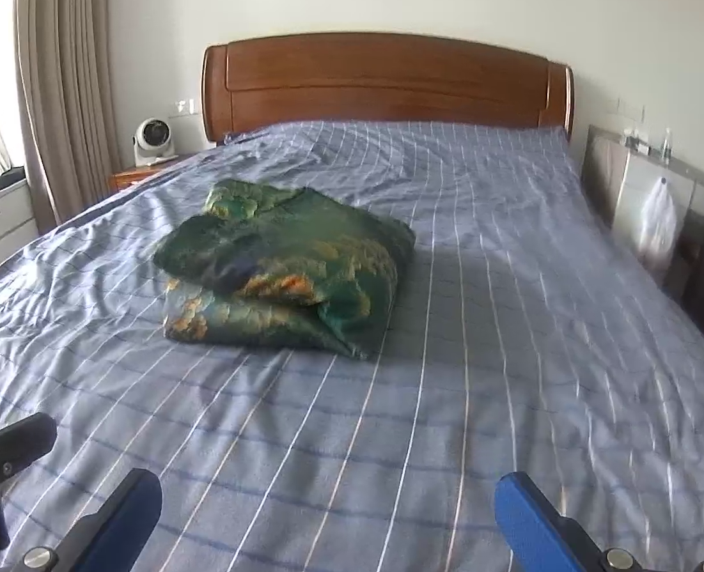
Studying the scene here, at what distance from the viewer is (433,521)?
25.1cm

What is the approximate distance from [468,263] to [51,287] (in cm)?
76.9

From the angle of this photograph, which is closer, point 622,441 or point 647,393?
point 622,441

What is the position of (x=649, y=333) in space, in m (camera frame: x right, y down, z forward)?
(0.539, 0.056, 0.556)

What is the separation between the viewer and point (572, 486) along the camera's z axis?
27.7 centimetres

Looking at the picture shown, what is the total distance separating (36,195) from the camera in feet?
5.231

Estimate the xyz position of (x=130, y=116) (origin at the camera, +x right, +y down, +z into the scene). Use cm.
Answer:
(-137.6, -116.3, 207.7)

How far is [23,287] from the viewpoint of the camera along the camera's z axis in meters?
0.578

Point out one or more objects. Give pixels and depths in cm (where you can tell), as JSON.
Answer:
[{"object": "blue checked cover", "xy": [449, 431], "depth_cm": 33.6}, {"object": "beige curtain", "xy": [65, 61]}, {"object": "small white fan", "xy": [151, 140], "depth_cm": 196.7}, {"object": "nightstand", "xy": [142, 176]}]

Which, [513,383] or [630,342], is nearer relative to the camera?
[513,383]

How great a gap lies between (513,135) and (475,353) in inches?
70.89

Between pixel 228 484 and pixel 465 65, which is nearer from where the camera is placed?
pixel 228 484

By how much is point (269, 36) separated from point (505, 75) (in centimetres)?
127.3

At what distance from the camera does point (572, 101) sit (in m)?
1.814

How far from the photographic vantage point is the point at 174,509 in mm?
247

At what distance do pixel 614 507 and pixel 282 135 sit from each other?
69.38 inches

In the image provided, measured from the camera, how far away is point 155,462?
286 mm

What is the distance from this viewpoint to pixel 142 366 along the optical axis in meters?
0.398
